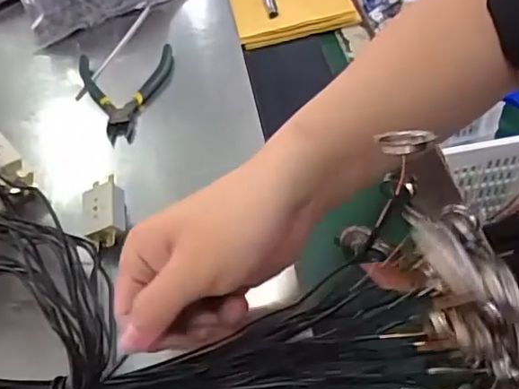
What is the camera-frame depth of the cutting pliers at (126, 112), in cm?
52.7
